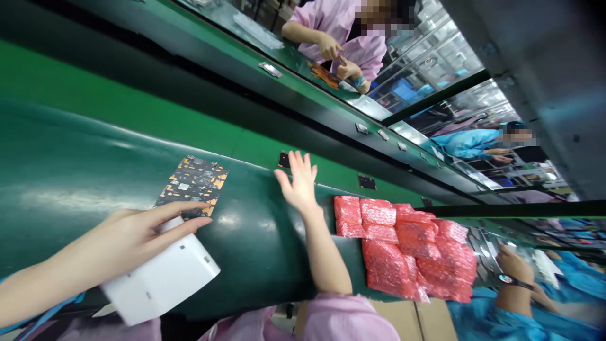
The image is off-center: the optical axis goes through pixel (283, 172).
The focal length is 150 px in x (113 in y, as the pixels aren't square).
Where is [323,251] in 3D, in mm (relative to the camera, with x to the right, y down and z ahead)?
(74, 196, 281)

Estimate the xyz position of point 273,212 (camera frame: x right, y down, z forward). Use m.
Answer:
(-0.025, 0.128, 0.356)

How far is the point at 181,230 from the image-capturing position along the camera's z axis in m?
0.162

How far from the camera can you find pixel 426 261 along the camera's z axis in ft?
1.319

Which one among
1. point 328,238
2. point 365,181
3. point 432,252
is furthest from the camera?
point 365,181

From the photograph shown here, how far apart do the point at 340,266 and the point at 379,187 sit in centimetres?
50.5

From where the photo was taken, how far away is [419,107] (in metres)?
0.786

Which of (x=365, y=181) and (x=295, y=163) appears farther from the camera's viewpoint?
(x=365, y=181)

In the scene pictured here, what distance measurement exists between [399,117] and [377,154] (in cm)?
38.8

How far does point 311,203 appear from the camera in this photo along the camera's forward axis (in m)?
0.304

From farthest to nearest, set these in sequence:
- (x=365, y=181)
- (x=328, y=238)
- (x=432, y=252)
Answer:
(x=365, y=181) > (x=432, y=252) > (x=328, y=238)

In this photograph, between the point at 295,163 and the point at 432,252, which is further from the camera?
the point at 432,252

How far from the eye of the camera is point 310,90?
2.222 feet

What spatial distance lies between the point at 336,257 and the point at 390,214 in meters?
0.256

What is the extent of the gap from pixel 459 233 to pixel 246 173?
0.705 m

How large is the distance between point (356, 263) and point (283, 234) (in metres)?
0.260

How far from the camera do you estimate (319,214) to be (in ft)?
0.995

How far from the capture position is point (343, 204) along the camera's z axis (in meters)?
0.403

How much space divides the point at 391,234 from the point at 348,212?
139 mm

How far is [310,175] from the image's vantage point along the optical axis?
33.4 centimetres

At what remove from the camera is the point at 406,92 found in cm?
246.9

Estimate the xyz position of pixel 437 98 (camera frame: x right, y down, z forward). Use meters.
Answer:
(0.723, -0.456, 0.708)
